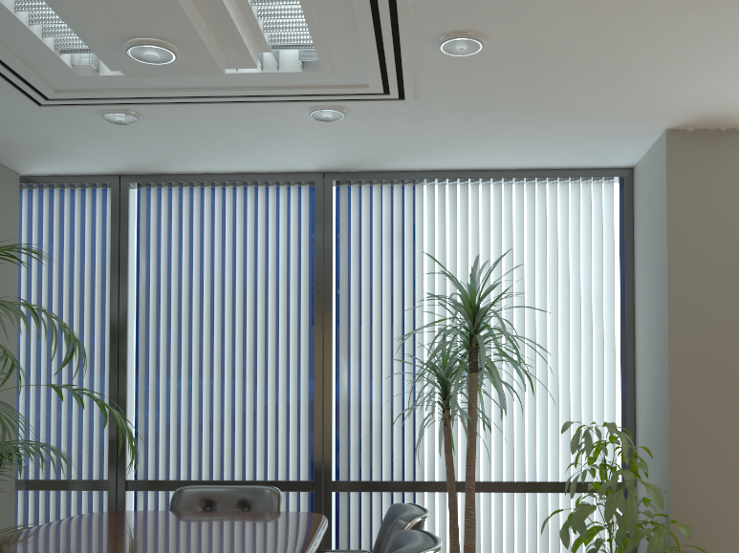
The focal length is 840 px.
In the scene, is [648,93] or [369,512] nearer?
[648,93]

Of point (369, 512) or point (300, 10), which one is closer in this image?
point (300, 10)

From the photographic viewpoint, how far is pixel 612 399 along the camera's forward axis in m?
6.01

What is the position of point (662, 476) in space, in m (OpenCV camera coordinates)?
(1.85, 1.25, 5.16)

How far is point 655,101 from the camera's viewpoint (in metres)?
4.87

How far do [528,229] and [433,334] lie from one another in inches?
41.1

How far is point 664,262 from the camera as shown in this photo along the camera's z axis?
17.2 ft

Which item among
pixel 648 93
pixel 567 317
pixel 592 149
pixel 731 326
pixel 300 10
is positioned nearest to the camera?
pixel 300 10

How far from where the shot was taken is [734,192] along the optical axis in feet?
17.2

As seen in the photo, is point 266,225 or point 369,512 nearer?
point 369,512

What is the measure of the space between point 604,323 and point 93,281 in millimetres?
3845

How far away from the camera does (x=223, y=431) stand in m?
6.24

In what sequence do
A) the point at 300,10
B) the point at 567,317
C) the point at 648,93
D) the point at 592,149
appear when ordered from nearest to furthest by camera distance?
1. the point at 300,10
2. the point at 648,93
3. the point at 592,149
4. the point at 567,317

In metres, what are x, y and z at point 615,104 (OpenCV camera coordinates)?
(1.40, -0.97, 4.92)

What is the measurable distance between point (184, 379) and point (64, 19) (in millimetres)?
3144

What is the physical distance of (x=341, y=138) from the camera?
18.2 feet

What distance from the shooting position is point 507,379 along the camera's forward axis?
6110mm

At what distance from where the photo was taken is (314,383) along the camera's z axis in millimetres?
6245

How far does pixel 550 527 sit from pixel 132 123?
3921mm

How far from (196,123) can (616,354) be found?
131 inches

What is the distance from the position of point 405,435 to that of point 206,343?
1.63 meters

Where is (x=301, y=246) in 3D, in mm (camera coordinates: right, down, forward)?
(-505, -215, 6382)

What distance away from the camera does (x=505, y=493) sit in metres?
5.99
